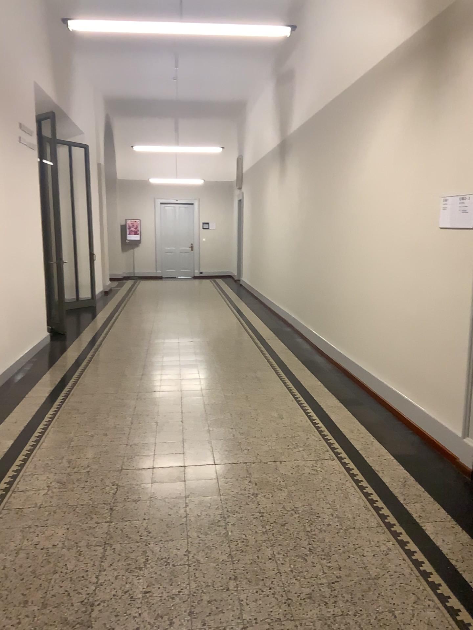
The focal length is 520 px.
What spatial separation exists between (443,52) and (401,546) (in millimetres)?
3137

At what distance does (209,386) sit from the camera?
16.4 ft

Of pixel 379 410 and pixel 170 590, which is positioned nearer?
pixel 170 590

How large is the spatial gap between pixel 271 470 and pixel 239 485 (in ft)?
0.93

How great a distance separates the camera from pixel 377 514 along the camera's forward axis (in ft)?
9.18

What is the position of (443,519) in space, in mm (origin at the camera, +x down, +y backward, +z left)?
(1115, -2766, -1097)

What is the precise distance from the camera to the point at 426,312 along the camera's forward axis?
151 inches

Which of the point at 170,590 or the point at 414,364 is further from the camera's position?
the point at 414,364

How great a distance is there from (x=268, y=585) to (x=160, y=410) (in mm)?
2256

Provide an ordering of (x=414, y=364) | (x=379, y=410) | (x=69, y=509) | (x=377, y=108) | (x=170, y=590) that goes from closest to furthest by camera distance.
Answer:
(x=170, y=590), (x=69, y=509), (x=414, y=364), (x=379, y=410), (x=377, y=108)

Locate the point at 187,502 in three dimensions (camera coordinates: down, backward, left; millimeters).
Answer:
(1084, -2926, 269)

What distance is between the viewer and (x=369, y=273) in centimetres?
495

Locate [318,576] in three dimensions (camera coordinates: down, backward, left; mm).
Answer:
(1181, -2309, -362)

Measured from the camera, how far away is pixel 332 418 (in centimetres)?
420

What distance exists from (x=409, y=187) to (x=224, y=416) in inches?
91.8

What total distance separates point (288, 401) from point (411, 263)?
1.57 meters

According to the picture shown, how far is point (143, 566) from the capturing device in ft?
7.77

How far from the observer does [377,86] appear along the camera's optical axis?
4723mm

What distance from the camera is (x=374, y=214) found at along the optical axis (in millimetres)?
4824

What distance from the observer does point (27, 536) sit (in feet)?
8.49

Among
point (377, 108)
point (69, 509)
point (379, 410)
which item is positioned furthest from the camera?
point (377, 108)

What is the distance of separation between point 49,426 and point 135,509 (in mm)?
1469
